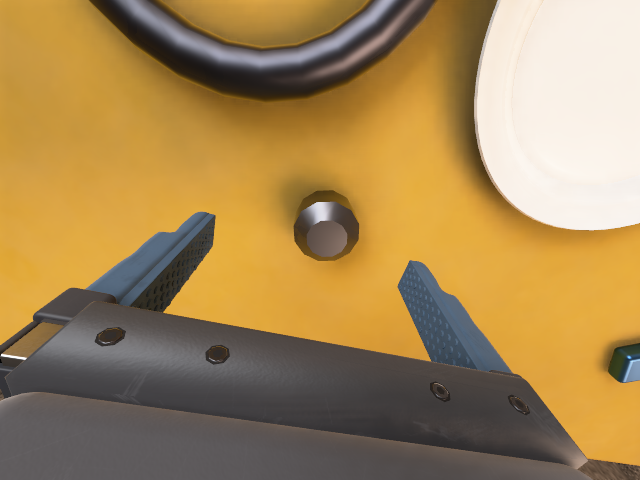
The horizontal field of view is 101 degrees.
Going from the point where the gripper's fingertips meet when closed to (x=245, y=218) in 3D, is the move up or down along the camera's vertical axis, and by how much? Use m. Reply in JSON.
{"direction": "up", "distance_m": 0.023}

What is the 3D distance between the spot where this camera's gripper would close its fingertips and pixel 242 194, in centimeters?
7.3

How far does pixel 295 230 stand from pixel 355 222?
3.9cm

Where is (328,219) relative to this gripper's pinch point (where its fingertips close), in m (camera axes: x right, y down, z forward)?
(0.009, -0.020, 0.008)

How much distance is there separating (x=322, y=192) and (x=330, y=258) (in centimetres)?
4.6

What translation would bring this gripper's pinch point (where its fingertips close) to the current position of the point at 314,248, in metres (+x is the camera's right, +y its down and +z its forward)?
(0.000, -0.002, 0.016)

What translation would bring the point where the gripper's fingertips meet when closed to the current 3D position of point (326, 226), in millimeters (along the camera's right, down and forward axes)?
(8, -16, 9)

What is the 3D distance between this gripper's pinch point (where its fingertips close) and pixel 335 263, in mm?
64

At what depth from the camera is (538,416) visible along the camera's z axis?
0.204 ft

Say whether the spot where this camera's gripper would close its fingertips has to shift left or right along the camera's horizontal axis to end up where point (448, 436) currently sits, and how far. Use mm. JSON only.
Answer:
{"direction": "right", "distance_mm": 29}

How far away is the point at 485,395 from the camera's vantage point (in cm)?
6.4

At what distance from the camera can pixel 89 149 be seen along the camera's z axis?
6.78 inches

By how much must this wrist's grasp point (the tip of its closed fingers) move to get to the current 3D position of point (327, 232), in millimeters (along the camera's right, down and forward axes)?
(9, -12, 11)

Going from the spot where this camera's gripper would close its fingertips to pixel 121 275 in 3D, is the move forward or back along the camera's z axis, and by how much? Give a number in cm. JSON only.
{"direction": "back", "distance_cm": 6.8}

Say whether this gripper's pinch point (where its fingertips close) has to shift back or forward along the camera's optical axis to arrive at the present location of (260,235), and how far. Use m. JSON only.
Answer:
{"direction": "forward", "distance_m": 0.049}

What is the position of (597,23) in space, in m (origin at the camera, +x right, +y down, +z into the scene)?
(0.148, -0.116, 0.142)

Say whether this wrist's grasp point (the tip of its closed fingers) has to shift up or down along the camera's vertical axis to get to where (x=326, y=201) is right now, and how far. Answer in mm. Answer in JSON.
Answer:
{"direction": "up", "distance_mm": 31}

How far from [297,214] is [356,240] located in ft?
0.141

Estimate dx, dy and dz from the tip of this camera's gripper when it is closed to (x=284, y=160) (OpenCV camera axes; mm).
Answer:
(-20, -60, 24)

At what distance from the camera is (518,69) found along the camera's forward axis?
151 millimetres
